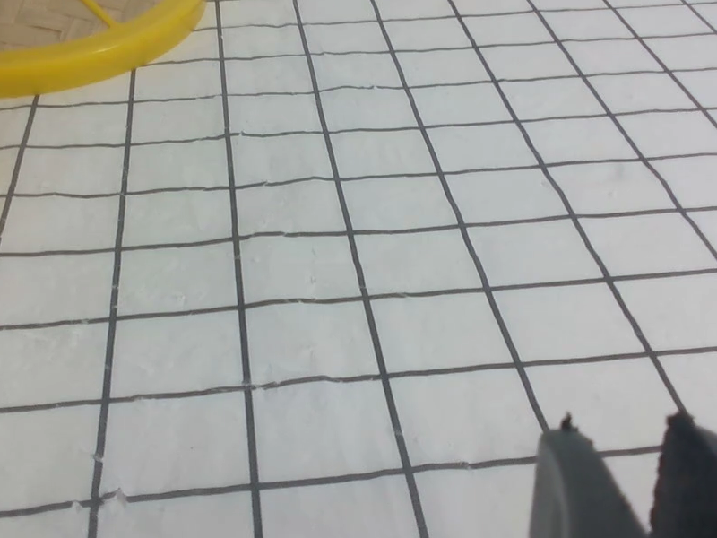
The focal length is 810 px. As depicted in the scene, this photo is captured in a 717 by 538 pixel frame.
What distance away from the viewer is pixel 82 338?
0.29m

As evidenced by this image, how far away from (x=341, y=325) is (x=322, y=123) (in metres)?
0.14

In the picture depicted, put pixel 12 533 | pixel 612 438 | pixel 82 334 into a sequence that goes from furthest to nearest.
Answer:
pixel 82 334 → pixel 612 438 → pixel 12 533

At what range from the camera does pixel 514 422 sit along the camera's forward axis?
266 mm

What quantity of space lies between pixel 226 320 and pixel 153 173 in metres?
0.10

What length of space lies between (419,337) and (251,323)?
6.2cm

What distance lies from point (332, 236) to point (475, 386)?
0.09 meters

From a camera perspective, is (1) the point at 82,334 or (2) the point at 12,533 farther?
(1) the point at 82,334

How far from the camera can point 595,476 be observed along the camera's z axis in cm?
9.7

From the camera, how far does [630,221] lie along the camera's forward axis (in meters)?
0.35

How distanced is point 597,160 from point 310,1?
8.51 inches

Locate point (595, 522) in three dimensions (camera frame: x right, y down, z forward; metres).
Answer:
(0.025, 0.027, 0.089)

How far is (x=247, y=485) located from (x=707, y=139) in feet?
0.91

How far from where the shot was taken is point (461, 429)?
0.26m

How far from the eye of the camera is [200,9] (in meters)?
0.48

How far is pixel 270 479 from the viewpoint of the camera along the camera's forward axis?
0.25 metres

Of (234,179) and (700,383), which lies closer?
(700,383)

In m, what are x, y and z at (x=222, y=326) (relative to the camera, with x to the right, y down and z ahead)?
(-0.050, 0.021, 0.294)

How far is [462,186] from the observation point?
0.36m

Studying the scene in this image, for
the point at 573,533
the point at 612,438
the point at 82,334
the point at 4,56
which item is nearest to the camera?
the point at 573,533

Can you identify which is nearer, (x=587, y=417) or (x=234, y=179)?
(x=587, y=417)

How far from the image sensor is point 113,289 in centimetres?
30.7

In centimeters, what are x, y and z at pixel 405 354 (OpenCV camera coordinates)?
(1.7, 3.0, 28.7)
